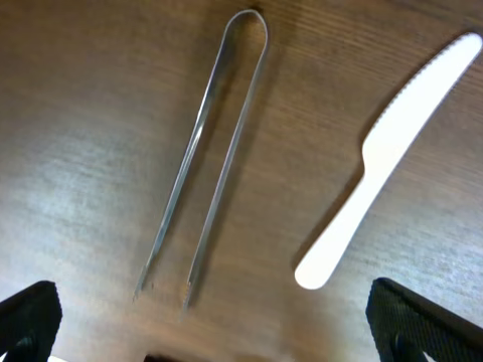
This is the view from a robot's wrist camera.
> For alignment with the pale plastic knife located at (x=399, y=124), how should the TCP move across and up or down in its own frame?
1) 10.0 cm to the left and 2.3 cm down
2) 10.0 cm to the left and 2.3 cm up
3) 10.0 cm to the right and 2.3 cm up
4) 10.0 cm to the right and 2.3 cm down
3
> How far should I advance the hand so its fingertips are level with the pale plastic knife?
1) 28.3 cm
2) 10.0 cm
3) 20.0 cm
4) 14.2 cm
2
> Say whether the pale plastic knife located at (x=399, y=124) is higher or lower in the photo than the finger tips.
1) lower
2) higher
2
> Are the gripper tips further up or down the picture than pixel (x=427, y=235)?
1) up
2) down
2
